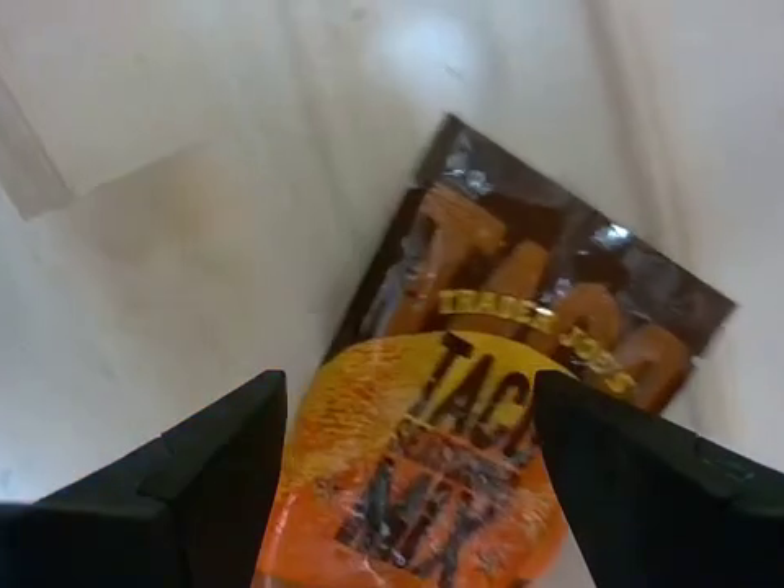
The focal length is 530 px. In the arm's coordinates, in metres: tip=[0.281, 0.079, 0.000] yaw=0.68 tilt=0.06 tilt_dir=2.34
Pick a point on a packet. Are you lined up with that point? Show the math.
Packet: pixel (516, 288)
Spot straight below the gripper: (411, 385)
Gap right in the picture: about 0.022 m
Gap up in the picture: about 0.021 m
Picture right, in the arm's axes = (cos(yaw), sin(yaw)) = (cos(0.68), sin(0.68)) = (0.778, 0.629)
Picture up, in the arm's axes = (-sin(yaw), cos(yaw)) = (-0.629, 0.778)
Move = gap right * picture right + gap up * picture up = 0.022 * (0.778, 0.629) + 0.021 * (-0.629, 0.778) = (0.004, 0.030) m
New position = tip + move = (0.281, 0.079) + (0.004, 0.030) = (0.285, 0.109) m
Length of the move = sqrt(0.004^2 + 0.030^2) = 0.030 m
Lined up (within 0.02 m)? 0.030 >= 0.02, so no
